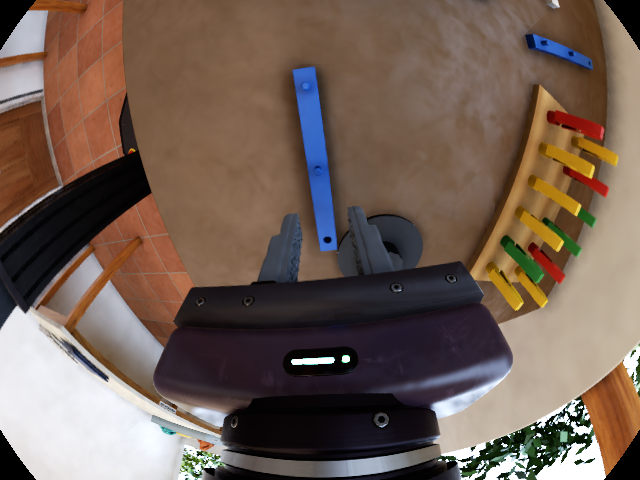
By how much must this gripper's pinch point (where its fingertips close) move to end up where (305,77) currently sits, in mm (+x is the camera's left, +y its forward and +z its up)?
(13, -34, 102)

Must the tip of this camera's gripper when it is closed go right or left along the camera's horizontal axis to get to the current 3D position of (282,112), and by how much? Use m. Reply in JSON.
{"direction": "left", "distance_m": 0.032}

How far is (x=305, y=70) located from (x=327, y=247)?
0.498 ft

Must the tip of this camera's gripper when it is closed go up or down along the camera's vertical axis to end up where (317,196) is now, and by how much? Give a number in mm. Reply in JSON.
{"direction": "up", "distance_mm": 22}

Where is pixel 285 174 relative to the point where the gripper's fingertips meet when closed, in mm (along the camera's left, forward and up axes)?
(32, 19, 42)

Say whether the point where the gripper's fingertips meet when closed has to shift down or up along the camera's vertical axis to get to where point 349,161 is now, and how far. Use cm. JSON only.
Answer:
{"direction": "up", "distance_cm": 5.1}

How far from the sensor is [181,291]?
1.358 meters

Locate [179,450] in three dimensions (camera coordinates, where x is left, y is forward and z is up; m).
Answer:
(1.687, 1.435, -2.528)

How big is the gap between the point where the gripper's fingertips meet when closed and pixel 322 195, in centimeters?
2.9

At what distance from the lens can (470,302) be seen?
0.060 meters

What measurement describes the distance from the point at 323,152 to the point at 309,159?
0.012m

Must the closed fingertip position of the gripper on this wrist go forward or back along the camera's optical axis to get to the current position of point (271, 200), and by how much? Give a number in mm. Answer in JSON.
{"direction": "forward", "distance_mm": 32}

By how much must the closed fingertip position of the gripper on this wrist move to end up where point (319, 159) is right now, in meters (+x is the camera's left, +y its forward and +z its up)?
(0.003, 0.001, 0.048)

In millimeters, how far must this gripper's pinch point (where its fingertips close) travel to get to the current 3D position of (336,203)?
41

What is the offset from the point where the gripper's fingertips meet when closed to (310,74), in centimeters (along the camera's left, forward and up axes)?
(1.0, -3.5, 10.4)

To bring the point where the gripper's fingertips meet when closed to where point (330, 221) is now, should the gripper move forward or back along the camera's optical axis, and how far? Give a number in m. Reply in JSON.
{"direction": "forward", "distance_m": 0.030}

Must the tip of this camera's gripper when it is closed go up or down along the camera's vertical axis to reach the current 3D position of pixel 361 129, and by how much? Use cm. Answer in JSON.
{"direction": "up", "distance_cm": 7.5}

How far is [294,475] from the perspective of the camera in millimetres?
23

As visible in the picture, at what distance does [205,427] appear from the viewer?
1.293 meters

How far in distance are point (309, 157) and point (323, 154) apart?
1.1 cm
